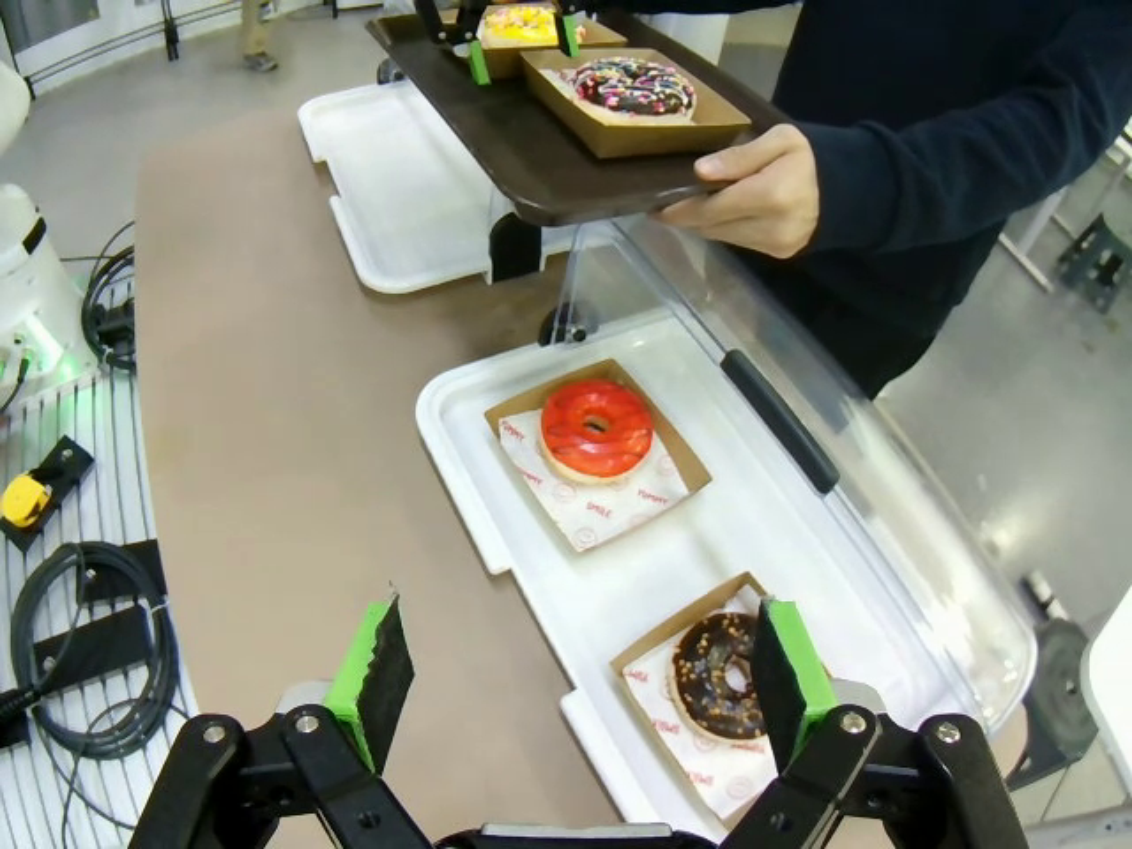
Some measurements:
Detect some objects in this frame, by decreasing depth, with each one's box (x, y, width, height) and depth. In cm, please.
white plastic tray: [299, 81, 274, 213], 68.1 cm
yellow emergency button: [0, 474, 50, 53], 54.0 cm
white plastic tray: [417, 310, 547, 530], 51.2 cm
red frosted donut: [541, 379, 113, 104], 50.6 cm
brown cardboard tray: [485, 359, 226, 142], 49.9 cm
brown cardboard tray: [481, 19, 147, 62], 44.7 cm
brown cardboard tray: [610, 573, 158, 255], 43.9 cm
brown cardboard tray: [522, 48, 230, 111], 41.1 cm
chocolate donut: [670, 612, 96, 129], 41.0 cm
chocolate donut: [570, 57, 125, 60], 40.8 cm
clear plastic lid: [545, 218, 491, 512], 37.4 cm

